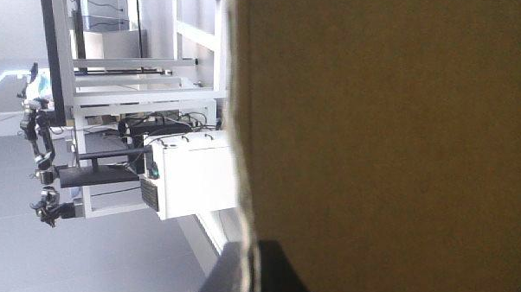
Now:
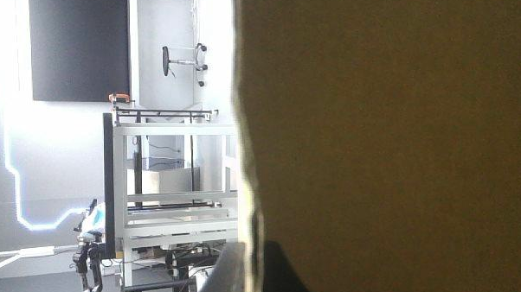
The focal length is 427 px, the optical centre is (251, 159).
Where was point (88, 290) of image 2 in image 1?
[40, 157]
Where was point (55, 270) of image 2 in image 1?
[0, 134]
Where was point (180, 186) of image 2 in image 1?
[126, 49]
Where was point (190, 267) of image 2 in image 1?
[145, 136]
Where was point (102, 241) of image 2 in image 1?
[49, 108]
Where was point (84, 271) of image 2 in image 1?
[34, 138]
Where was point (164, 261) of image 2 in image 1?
[115, 127]
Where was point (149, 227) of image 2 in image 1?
[98, 96]
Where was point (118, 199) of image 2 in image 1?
[64, 67]
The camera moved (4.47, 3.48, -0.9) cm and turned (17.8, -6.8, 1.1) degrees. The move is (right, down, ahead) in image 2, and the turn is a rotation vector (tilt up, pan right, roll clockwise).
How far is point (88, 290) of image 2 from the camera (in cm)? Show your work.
In image 1: (40, 157)
Lens distortion: small
Without the rotation = (40, 157) rotated by (-17.8, 6.8, -1.1) degrees = (93, 294)
Disparity in x = 93 - 88 = 5 px, too small to triangulate
Depth by eye ~ 331.1 cm
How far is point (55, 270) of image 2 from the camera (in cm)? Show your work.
In image 1: (0, 134)
Lens distortion: small
Without the rotation = (0, 134) rotated by (-17.8, 6.8, -1.1) degrees = (59, 271)
Disparity in x = 59 - 55 = 4 px, too small to triangulate
Depth by eye ~ 526.7 cm
